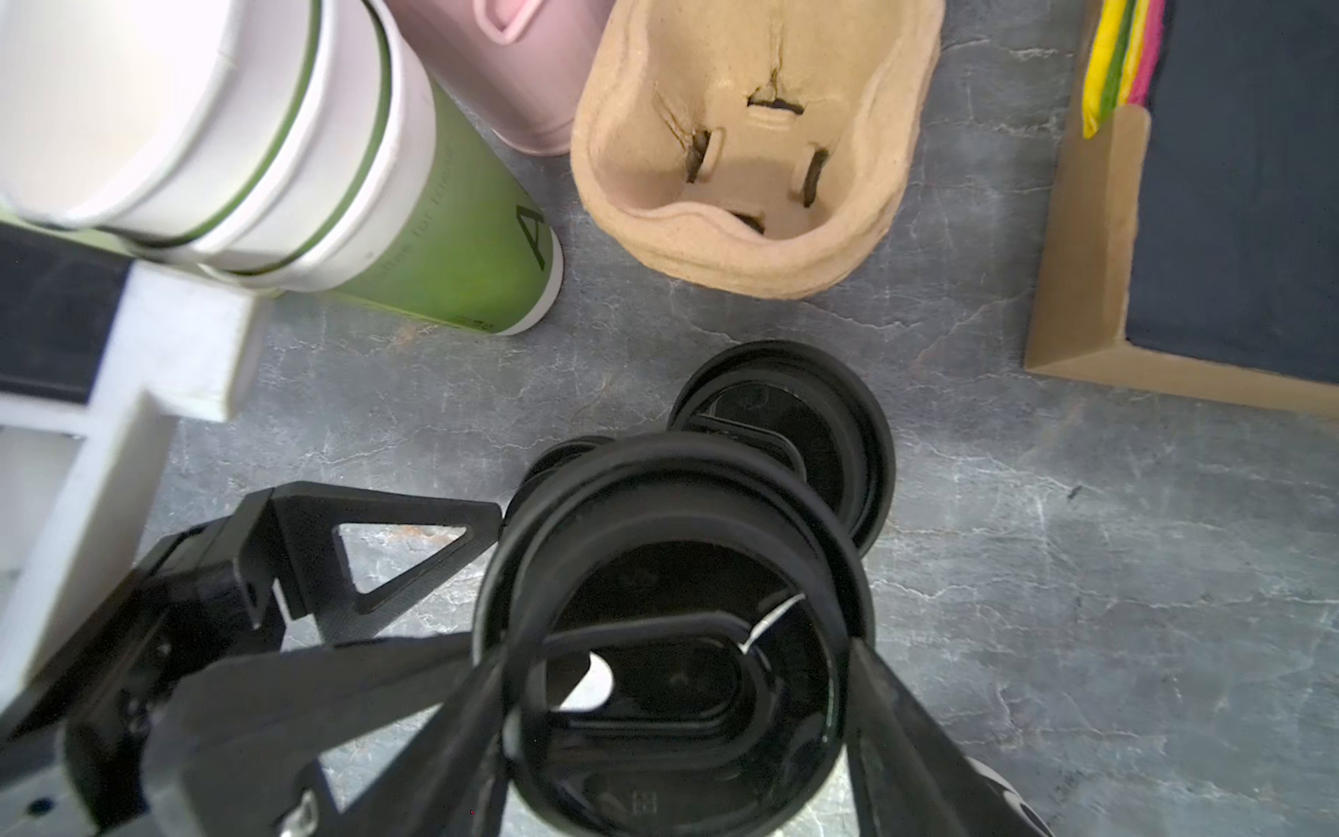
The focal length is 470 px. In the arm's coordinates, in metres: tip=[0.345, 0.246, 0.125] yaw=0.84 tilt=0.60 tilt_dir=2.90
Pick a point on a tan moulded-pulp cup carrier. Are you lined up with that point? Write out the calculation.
Tan moulded-pulp cup carrier: pixel (746, 129)
Going straight down, the gripper lands at: (674, 669)
Error right in the image ≈ 0.004 m
Error up in the image ≈ 0.156 m
Image right, in the arm's axes = (cos(yaw), sin(yaw)) = (cos(0.84), sin(0.84)) = (0.667, 0.745)
Image up, in the arm's axes = (-sin(yaw), cos(yaw)) = (-0.745, 0.667)
Move = error right · image right + error up · image up = 0.004 · (0.667, 0.745) + 0.156 · (-0.745, 0.667) = (-0.114, 0.107) m
Goal = tip + move = (0.345, 0.246) + (-0.114, 0.107) = (0.231, 0.353) m
Distance to move = √((-0.114)² + 0.107²) = 0.156 m
Lined up (within 0.02 m)? 0.156 ≥ 0.02, so no
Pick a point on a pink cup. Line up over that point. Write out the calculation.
Pink cup: pixel (509, 54)
Going straight down, the gripper lands at: (674, 669)
Error right in the image ≈ -0.078 m
Error up in the image ≈ 0.176 m
Image right, in the arm's axes = (cos(yaw), sin(yaw)) = (cos(0.84), sin(0.84)) = (0.667, 0.745)
Image up, in the arm's axes = (-sin(yaw), cos(yaw)) = (-0.745, 0.667)
Move = error right · image right + error up · image up = -0.078 · (0.667, 0.745) + 0.176 · (-0.745, 0.667) = (-0.183, 0.059) m
Goal = tip + move = (0.345, 0.246) + (-0.183, 0.059) = (0.162, 0.305) m
Distance to move = √((-0.183)² + 0.059²) = 0.192 m
Lined up before the move (within 0.02 m)? 0.192 ≥ 0.02, so no
